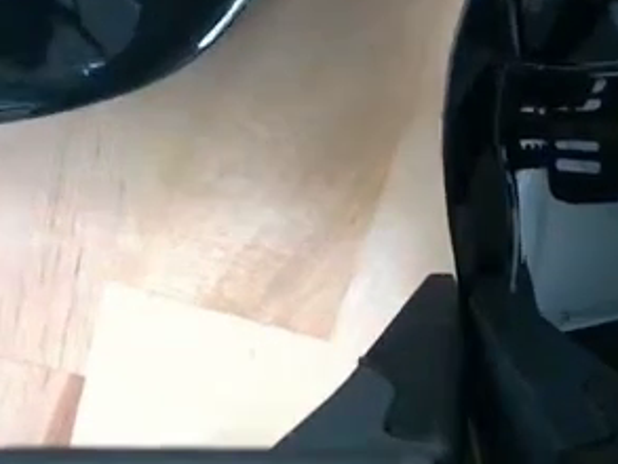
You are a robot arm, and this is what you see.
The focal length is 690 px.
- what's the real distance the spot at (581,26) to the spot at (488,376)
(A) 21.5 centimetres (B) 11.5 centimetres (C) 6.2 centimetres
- C
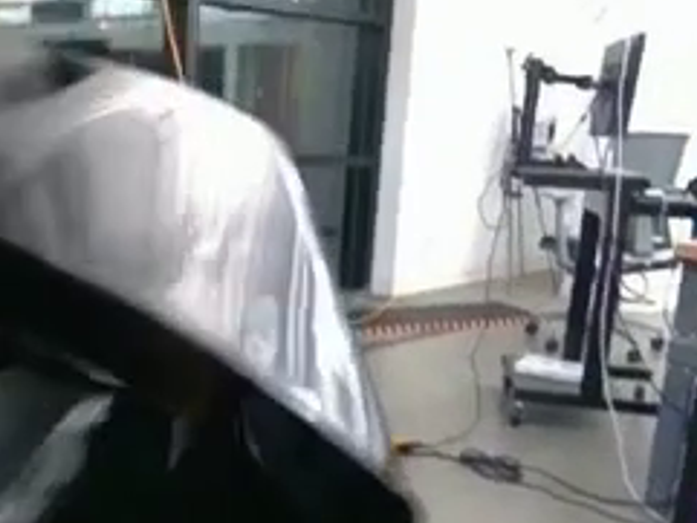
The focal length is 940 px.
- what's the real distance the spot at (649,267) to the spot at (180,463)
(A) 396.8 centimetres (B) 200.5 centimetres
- A
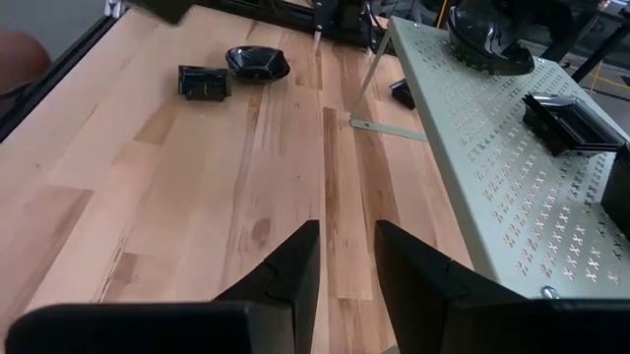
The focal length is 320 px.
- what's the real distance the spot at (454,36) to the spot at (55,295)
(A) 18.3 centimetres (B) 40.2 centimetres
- B
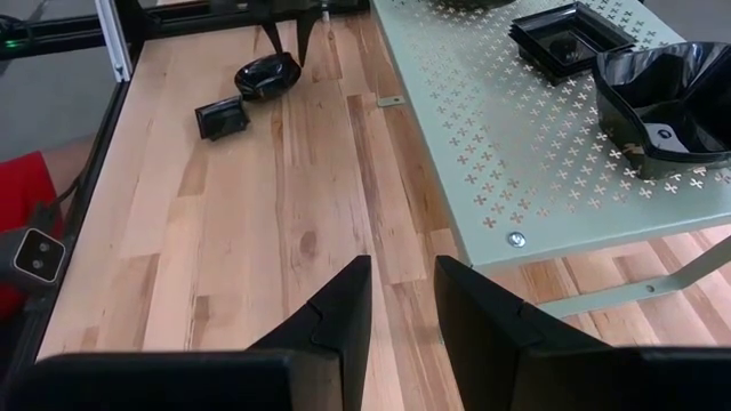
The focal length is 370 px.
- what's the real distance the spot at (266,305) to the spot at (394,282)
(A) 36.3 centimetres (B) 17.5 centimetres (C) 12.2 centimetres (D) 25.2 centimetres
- C
